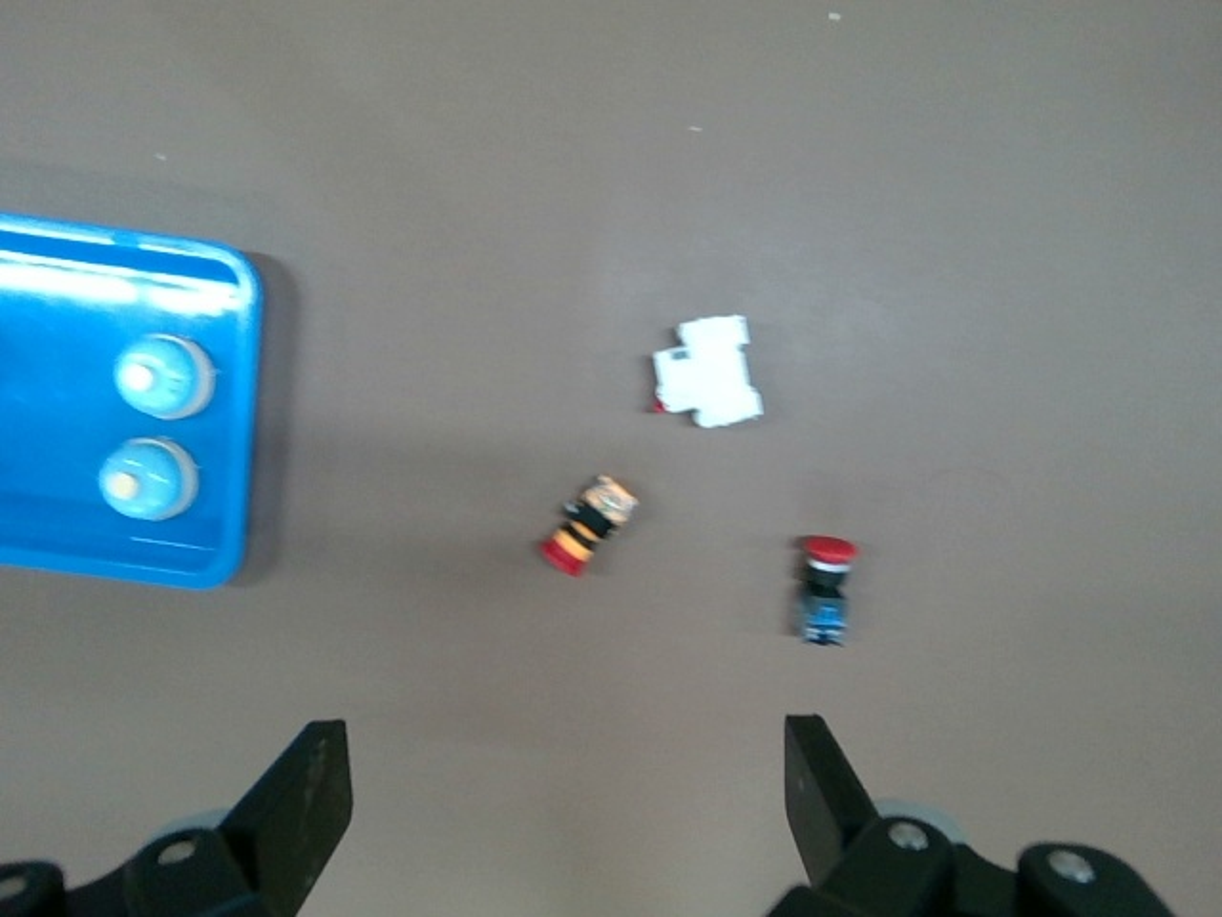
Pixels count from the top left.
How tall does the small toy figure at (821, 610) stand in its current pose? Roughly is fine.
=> 0.03 metres
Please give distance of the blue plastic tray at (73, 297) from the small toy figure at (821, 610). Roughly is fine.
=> 0.63 metres
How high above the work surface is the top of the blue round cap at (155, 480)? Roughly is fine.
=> 0.05 metres
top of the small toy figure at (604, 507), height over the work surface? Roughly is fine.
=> 0.03 metres
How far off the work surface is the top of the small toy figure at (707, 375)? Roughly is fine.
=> 0.03 metres
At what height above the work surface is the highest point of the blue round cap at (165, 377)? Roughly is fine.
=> 0.05 metres
